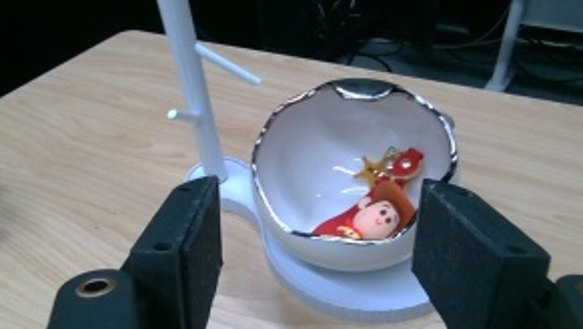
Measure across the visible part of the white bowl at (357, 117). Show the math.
Physical size ≈ 12.7 cm
Edges: (300, 258), (393, 85)
Size in the image = √((393 - 300)² + (258 - 85)²) = 196 px
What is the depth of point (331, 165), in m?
0.354
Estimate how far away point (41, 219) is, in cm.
40.4
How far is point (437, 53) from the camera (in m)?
1.875
